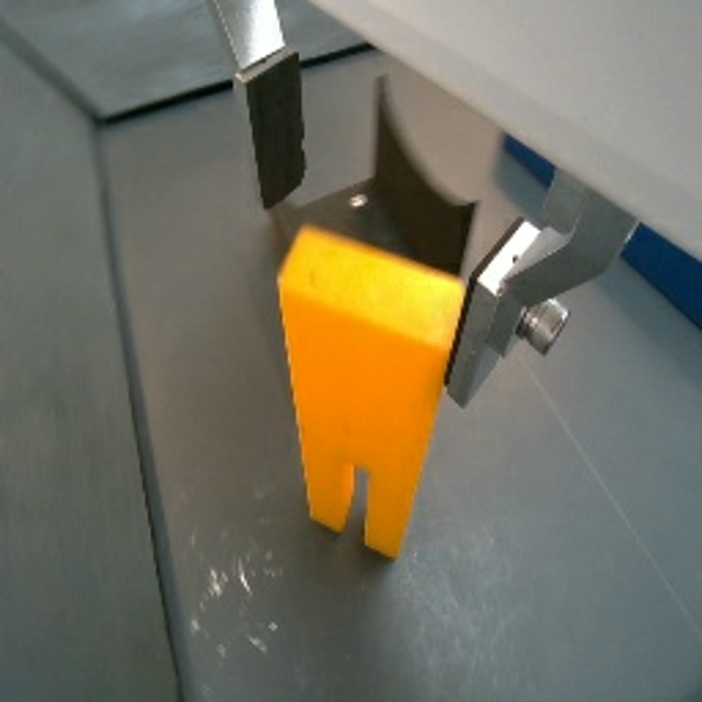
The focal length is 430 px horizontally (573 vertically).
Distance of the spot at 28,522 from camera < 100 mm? nope
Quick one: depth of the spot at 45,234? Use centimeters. 29.6 cm
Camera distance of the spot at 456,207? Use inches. 10.5 in
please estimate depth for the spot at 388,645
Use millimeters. 218 mm
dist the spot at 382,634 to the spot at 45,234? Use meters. 0.295 m
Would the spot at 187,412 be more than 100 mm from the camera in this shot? yep
